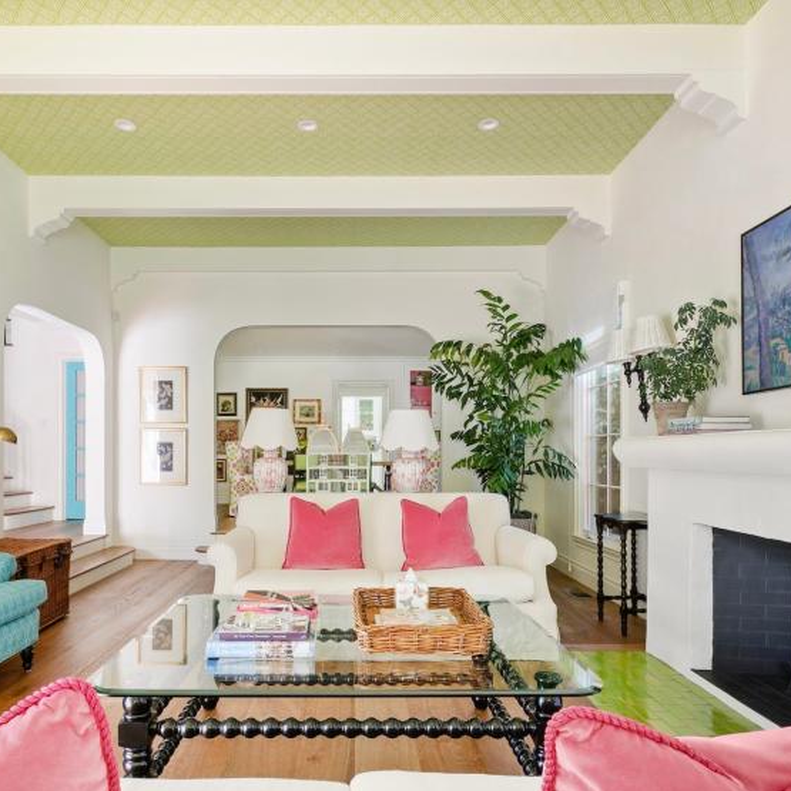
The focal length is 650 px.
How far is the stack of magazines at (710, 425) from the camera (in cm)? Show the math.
Edge pixels: (668, 426), (752, 421)
Real size ≈ 36.3 cm
Size in the image = √((752 − 668)² + (426 − 421)²) = 84 px
Depth = focal length × real size ÷ size in the image = 650 × 36.3 ÷ 84 = 280.9 cm
